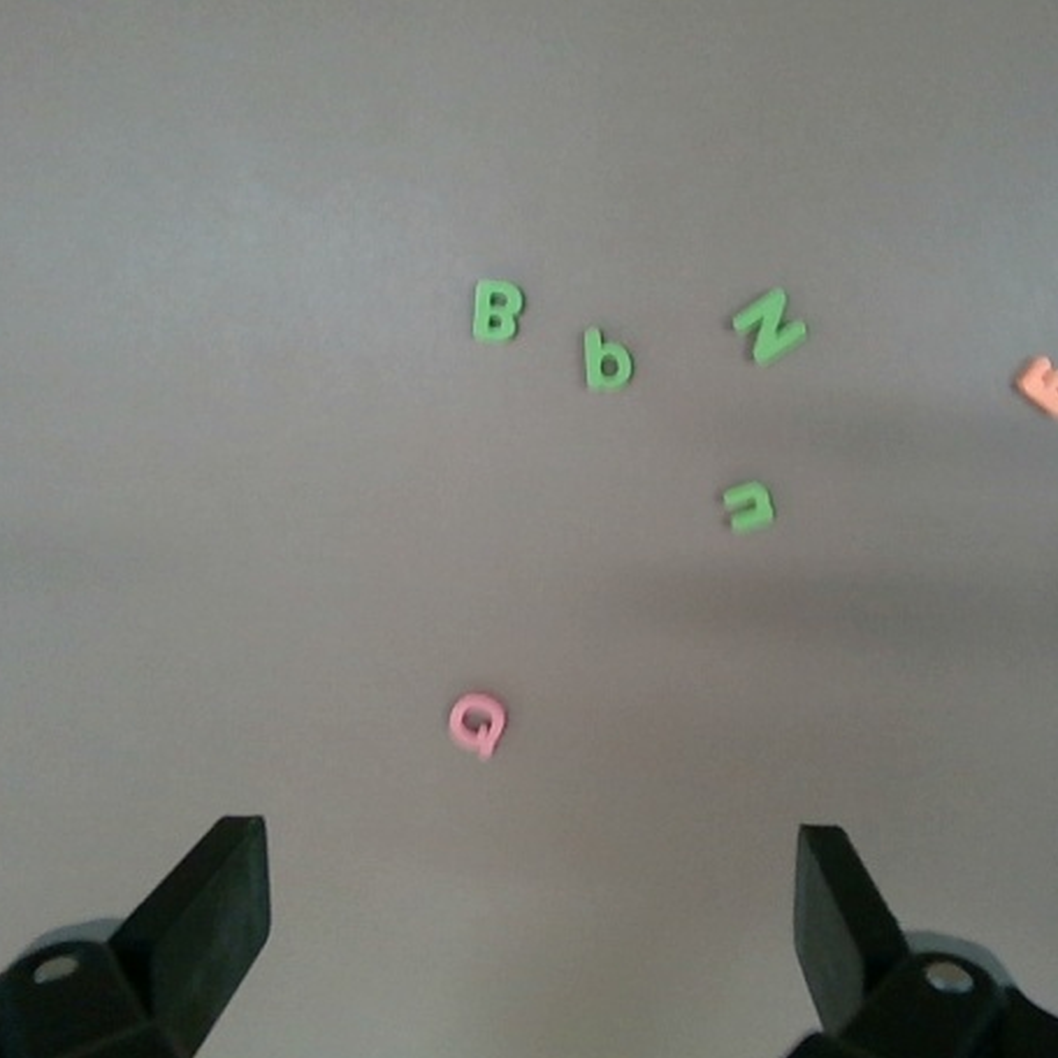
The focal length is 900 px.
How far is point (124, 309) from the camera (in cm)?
49.5
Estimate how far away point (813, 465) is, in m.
0.510
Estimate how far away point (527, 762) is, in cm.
55.0
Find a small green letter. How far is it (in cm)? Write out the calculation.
Location: (497, 298)
Edges: (494, 342), (501, 282)
Size in pixels = sqrt((501 - 494)**2 + (342 - 282)**2) = 60 px
Real size ~ 3.2 cm
Depth = focal length * real size / size in pixels = 900 * 3.2 / 60 = 48.0 cm
